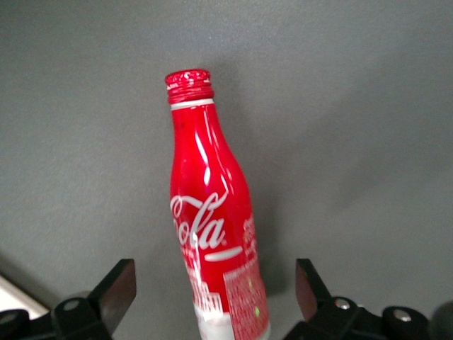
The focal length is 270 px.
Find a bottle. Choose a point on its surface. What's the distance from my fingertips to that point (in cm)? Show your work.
Where the fingertips would meet: at (212, 264), depth ≈ 15.5 cm
Bottle: at (209, 196), depth ≈ 14.3 cm
Ahead = object depth − fingertip depth = 14.3 − 15.5 = -1.2 cm
Right of the fingertips ≈ -0.1 cm
Down from the fingertips ≈ -4.0 cm
Total distance = √(ahead² + right² + down²) = √((-1.2)² + (-0.1)² + (-4.0)²) = 4.2 cm
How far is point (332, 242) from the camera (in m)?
0.206
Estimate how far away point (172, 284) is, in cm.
21.0
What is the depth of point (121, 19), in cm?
17.3
